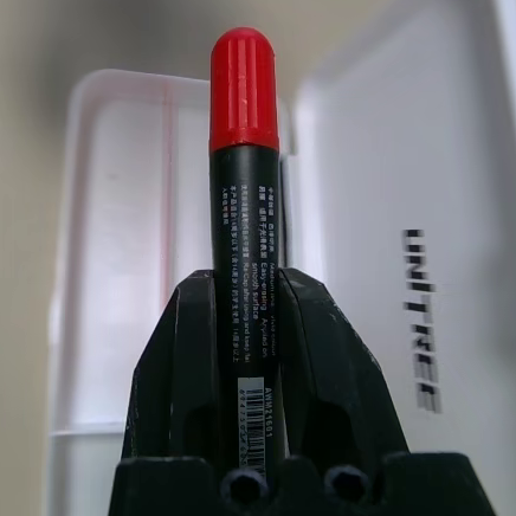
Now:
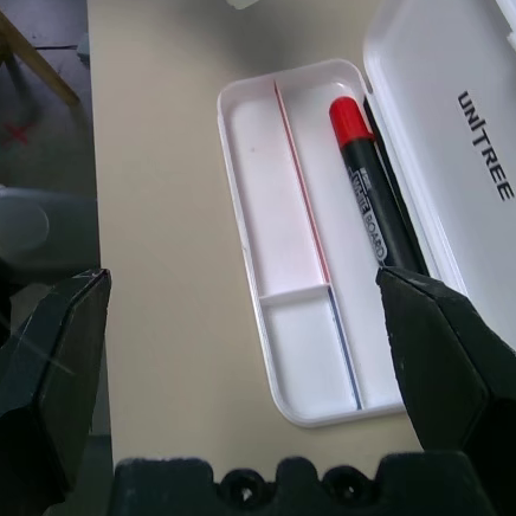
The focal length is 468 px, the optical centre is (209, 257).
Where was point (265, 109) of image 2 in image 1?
[144, 120]
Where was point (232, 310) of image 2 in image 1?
[12, 429]
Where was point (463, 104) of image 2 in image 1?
[408, 245]
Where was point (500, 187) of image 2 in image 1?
[424, 388]
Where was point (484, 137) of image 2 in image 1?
[423, 310]
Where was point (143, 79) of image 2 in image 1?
out of view
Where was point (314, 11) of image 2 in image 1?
[248, 3]
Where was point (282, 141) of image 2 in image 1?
[155, 180]
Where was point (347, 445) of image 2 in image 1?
out of view
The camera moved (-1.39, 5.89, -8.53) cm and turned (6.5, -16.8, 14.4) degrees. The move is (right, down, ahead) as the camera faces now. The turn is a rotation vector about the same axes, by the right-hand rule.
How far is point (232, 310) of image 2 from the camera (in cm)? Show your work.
Same point in image 1: (12, 429)
Lens distortion: small
With the camera's turn undone = (12, 429) rotated by (-6.5, 16.8, -14.4) degrees = (206, 506)
Disparity in y = 506 − 310 = 196 px
Pixels from centre = 506 − 257 = 249 px
Depth = (focal length × move down − pixels from centre × move ahead) ÷ disparity = (468 × 5.89 − 249 × (-8.53)) ÷ 196 = (2756.52 − (-2123.97)) ÷ 196 = 4880.49 ÷ 196 = 24.9 cm
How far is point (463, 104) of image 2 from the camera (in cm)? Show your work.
Same point in image 1: (408, 245)
Lens distortion: small
With the camera's turn undone = (408, 245) rotated by (-6.5, 16.8, -14.4) degrees = (592, 223)
Disparity in x = 592 − 463 = 129 px
Pixels from centre = 592 − 209 = 383 px
Depth = (focal length × move right − pixels from centre × move ahead) ÷ disparity = (468 × (-1.39) − 383 × (-8.53)) ÷ 129 = (-650.52 − (-3266.99)) ÷ 129 = 2616.47 ÷ 129 = 20.3 cm
